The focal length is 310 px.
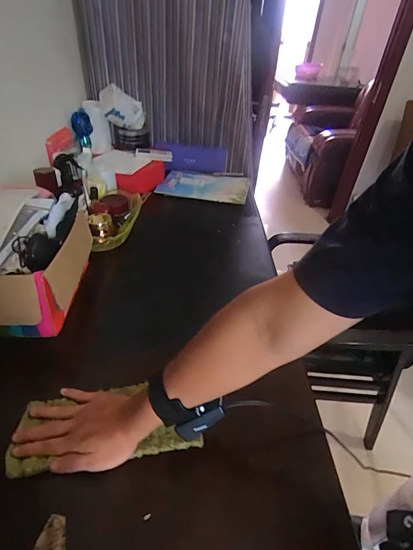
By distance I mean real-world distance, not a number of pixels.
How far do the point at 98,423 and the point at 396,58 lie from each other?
91.85 inches

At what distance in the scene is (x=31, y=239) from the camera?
494 mm

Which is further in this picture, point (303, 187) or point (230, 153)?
point (303, 187)

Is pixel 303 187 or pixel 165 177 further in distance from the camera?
pixel 303 187

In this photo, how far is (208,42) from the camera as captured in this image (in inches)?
38.59

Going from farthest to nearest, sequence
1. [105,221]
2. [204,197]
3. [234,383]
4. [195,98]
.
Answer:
[195,98], [204,197], [105,221], [234,383]

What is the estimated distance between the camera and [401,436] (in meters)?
1.16

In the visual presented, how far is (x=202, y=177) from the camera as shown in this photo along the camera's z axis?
3.708 ft

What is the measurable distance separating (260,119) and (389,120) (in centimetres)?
120.0

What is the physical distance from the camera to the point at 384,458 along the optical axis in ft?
3.73

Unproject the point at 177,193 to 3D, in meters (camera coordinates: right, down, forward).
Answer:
(-0.094, -0.265, 1.022)

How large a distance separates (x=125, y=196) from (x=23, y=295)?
18.10 inches

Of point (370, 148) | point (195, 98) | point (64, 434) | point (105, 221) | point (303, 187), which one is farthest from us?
point (303, 187)

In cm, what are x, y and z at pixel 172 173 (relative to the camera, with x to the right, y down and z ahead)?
(-12.0, -35.7, 110.3)

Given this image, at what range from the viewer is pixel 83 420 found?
1.369ft

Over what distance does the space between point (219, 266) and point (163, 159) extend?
0.46 meters

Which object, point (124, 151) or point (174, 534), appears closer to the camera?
point (174, 534)

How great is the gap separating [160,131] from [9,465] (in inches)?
43.90

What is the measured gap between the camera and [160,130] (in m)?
1.18

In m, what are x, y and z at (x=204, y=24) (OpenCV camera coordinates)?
(-0.007, -0.762, 0.957)

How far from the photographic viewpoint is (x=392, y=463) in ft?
3.69

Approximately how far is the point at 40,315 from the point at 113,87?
78.0 cm

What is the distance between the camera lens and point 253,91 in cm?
117.1
